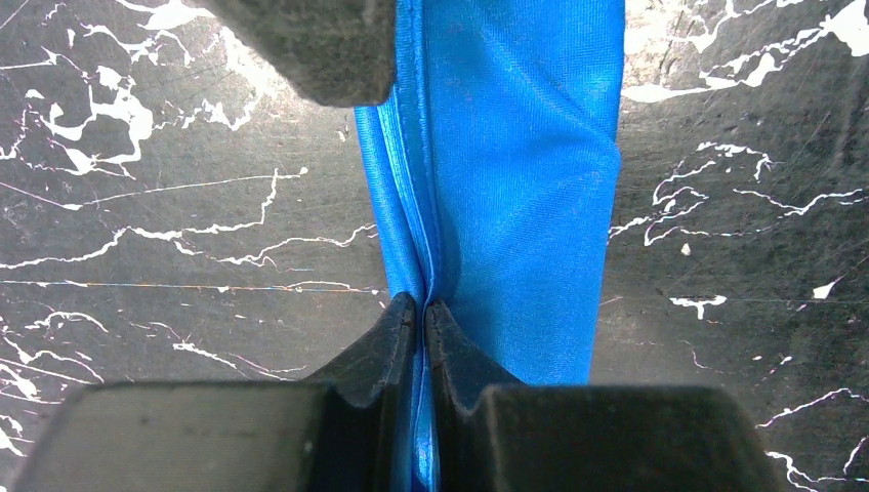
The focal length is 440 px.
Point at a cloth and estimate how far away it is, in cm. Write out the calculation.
Pixel: (487, 140)
Endpoints: (369, 185), (613, 193)
Span in the image = sqrt((613 - 369)**2 + (193 - 185)**2) = 244 px
True span ~ 6.9 cm
Depth = focal length * true span / span in the image = 440 * 6.9 / 244 = 12.4 cm
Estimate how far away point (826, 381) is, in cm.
14.4
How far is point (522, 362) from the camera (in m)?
0.137
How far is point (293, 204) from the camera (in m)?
0.149
